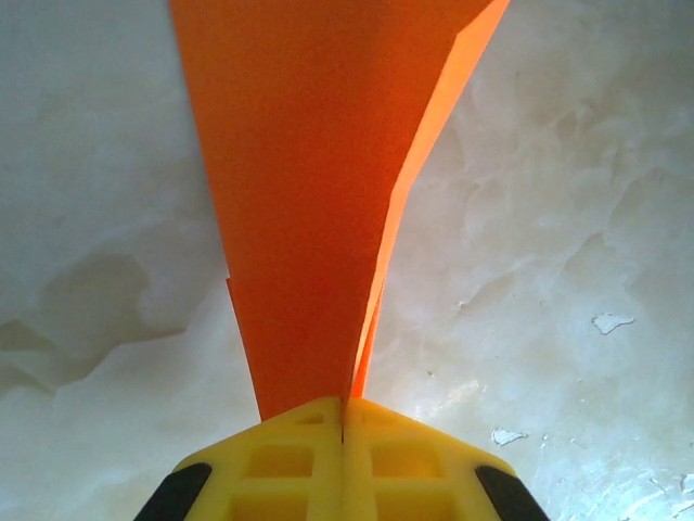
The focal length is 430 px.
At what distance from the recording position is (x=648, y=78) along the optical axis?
0.144 metres

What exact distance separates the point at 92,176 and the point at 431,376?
0.356 ft

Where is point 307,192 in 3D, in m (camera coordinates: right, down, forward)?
(-0.008, -0.018, 0.110)

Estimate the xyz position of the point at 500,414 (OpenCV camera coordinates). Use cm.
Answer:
(5.1, 4.8, 13.6)

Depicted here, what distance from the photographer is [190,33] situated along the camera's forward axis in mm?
109

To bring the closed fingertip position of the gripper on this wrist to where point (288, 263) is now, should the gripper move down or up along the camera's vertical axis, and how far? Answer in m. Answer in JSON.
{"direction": "up", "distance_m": 0.035}

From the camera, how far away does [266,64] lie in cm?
11.0

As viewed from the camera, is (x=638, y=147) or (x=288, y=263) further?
(x=638, y=147)

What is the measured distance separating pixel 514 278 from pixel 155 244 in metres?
0.107

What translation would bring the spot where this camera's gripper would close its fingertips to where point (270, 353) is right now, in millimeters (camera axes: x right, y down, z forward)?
(-19, -11, 16)

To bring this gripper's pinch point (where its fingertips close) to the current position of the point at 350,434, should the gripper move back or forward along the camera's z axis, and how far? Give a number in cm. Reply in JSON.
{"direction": "back", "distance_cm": 2.1}

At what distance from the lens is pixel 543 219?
0.137 metres

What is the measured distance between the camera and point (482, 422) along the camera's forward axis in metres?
0.135

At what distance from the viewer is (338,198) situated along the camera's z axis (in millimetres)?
110

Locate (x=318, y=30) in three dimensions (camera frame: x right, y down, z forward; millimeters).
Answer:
(-6, -61, 111)

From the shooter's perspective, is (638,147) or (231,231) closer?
(231,231)

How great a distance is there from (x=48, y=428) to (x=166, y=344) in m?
0.035

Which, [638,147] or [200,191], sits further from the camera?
[638,147]

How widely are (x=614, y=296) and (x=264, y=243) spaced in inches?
4.70

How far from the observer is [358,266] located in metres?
0.109

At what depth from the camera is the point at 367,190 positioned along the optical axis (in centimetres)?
11.1

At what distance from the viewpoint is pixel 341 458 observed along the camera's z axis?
0.065 metres

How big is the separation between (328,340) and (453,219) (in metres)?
0.054

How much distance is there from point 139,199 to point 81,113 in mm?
25

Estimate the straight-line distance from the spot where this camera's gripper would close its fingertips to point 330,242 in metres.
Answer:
0.043
